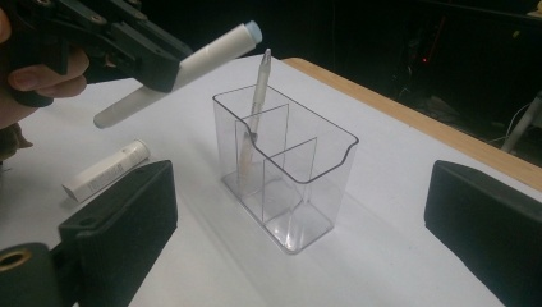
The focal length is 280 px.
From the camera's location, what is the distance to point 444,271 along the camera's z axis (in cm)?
23.8

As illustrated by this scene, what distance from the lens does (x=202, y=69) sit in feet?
0.533

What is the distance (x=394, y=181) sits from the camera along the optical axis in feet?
1.082

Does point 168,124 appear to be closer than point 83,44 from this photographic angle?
No

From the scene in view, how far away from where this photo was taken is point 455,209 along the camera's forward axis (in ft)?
0.242

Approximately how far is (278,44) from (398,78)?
0.912 m

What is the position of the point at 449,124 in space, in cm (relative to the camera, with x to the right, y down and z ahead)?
(114.1, -18.3, 176.9)

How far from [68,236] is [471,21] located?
6.689 feet

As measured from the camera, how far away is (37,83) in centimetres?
18.3

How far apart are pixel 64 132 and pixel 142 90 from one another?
0.283 metres

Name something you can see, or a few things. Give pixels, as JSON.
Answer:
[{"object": "clear holder", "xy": [288, 173]}]

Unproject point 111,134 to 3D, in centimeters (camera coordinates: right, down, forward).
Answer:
(-21.6, -2.5, 37.4)

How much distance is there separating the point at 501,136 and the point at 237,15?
5.161 ft

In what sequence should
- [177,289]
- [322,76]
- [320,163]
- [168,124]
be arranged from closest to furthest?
1. [177,289]
2. [320,163]
3. [168,124]
4. [322,76]

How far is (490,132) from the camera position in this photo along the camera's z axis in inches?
63.41

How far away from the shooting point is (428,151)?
382 millimetres

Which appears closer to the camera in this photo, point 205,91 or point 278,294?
point 278,294

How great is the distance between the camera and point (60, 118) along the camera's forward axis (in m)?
0.400
